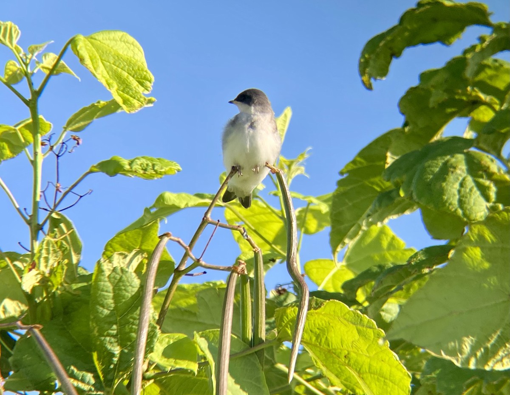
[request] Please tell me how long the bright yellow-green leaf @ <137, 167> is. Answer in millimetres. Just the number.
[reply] 95
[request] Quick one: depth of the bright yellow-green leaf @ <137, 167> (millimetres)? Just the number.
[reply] 917
